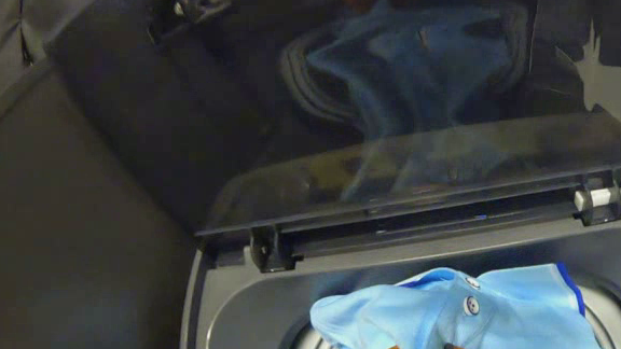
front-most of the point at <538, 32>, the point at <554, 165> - the point at <538, 32>
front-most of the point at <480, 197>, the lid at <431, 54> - the lid at <431, 54>
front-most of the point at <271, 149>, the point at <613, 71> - the point at <613, 71>
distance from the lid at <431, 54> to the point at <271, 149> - 4 inches
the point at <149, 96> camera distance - 8 inches
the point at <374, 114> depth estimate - 7 inches
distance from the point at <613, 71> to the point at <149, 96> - 10 inches
